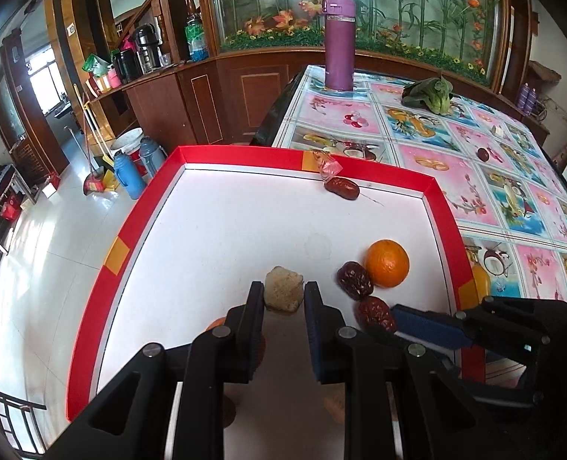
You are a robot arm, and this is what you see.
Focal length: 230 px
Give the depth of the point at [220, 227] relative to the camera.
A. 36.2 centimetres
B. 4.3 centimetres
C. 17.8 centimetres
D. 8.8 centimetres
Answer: C.
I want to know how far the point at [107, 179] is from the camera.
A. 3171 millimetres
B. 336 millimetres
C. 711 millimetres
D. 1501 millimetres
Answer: D.
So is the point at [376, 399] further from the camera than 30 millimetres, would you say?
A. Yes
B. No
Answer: A.
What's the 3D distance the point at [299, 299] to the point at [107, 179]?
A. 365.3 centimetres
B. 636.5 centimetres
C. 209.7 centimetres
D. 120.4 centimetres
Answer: C.
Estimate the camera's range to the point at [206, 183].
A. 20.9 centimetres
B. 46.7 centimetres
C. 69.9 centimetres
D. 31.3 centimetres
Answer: A.
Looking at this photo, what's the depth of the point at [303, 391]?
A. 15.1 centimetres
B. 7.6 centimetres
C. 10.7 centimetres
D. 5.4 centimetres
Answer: C.
